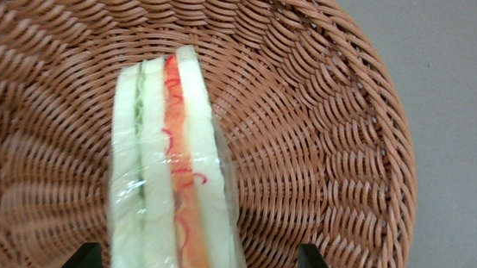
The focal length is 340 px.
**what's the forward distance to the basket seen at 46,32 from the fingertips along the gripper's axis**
0.052 meters

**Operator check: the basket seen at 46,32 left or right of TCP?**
left

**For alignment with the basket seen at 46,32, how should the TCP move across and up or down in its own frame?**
left by 0.094 meters, then up by 0.110 meters

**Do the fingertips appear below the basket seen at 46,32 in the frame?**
yes

